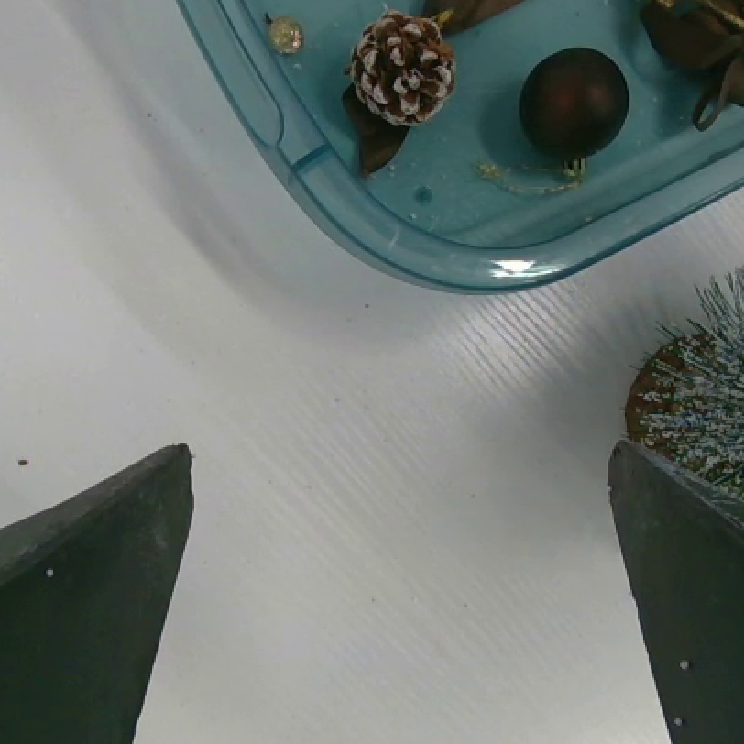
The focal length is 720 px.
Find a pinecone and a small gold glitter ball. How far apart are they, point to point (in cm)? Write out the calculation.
Pinecone: at (404, 61), depth ≈ 29.2 cm
Small gold glitter ball: at (284, 33), depth ≈ 31.1 cm
Gap across the image ≈ 5.6 cm
Depth gap = 31.1 - 29.2 = 1.9 cm
Distance = sqrt(gap across the image^2 + depth gap^2) = sqrt(5.6^2 + 1.9^2) = 5.9 cm
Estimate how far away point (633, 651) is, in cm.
34.0
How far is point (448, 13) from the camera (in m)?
0.31
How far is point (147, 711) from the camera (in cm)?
29.2
